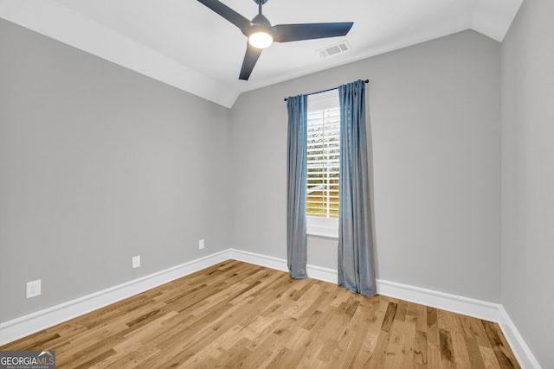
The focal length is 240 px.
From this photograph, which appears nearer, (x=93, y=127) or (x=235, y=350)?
(x=235, y=350)

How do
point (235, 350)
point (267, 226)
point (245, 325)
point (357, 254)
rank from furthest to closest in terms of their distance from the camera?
1. point (267, 226)
2. point (357, 254)
3. point (245, 325)
4. point (235, 350)

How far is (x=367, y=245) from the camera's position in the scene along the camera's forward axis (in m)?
2.60

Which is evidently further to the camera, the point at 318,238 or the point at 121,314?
the point at 318,238

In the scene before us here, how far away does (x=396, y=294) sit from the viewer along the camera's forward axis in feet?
8.27

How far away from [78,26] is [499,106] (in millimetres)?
3745

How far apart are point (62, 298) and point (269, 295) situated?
6.16 ft

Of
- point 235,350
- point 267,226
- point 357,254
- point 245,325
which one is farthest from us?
point 267,226

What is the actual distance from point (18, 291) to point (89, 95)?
175 centimetres

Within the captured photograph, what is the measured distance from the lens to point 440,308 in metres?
2.30

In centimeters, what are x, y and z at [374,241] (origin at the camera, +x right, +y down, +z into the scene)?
(107, 63, 265)

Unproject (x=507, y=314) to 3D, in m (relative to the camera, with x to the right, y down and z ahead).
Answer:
(1.85, 1.04, 1.93)

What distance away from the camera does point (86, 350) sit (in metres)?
1.74

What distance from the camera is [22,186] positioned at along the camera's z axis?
75.0 inches

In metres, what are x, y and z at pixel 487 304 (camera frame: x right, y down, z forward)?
(1.85, 1.06, 2.12)

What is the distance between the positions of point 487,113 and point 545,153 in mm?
955

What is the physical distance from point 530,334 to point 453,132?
5.29 feet

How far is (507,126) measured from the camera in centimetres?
195

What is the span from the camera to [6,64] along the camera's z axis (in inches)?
72.5

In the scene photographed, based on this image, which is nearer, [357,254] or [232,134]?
[357,254]

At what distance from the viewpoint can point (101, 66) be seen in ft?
7.82

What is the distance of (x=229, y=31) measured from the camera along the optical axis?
2.33 m

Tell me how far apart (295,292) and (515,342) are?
69.9 inches
